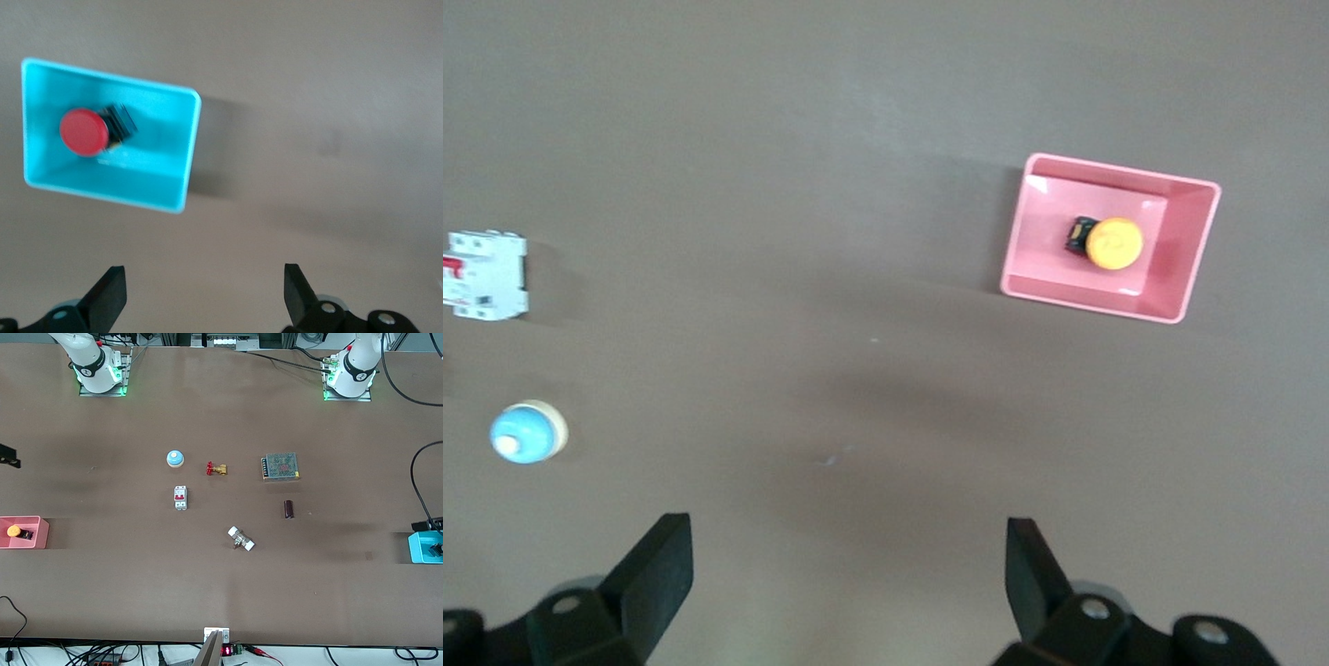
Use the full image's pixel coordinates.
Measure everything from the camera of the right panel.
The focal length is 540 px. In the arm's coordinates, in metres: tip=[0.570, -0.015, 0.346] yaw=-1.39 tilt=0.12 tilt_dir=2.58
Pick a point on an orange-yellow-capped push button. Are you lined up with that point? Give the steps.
Orange-yellow-capped push button: at (1116, 246)
Where the gripper would land: (905, 321)
Gap right in the image: about 0.163 m
Gap up in the image: about 0.072 m
Image right, in the arm's axes = (cos(yaw), sin(yaw)) = (cos(-1.39), sin(-1.39)) = (0.180, -0.984)
Image up, in the arm's axes = (-sin(yaw), cos(yaw)) = (0.984, 0.180)
Move = gap right * image right + gap up * image up = 0.163 * (0.180, -0.984) + 0.072 * (0.984, 0.180) = (0.100, -0.147) m
New position = tip + move = (0.570, -0.015) + (0.100, -0.147) = (0.670, -0.162) m
Distance to move = sqrt(0.100^2 + (-0.147)^2) = 0.178 m
Lined up (within 0.02 m)? 0.178 >= 0.02, so no
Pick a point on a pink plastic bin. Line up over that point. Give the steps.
Pink plastic bin: at (1032, 236)
Where the gripper would land: (905, 321)
Gap right in the image: about 0.115 m
Gap up in the image: about 0.078 m
Image right, in the arm's axes = (cos(yaw), sin(yaw)) = (cos(-1.39), sin(-1.39)) = (0.180, -0.984)
Image up, in the arm's axes = (-sin(yaw), cos(yaw)) = (0.984, 0.180)
Move = gap right * image right + gap up * image up = 0.115 * (0.180, -0.984) + 0.078 * (0.984, 0.180) = (0.097, -0.099) m
New position = tip + move = (0.570, -0.015) + (0.097, -0.099) = (0.667, -0.114) m
Distance to move = sqrt(0.097^2 + (-0.099)^2) = 0.139 m
Lined up to begin with (within 0.02 m)? 0.139 >= 0.02, so no
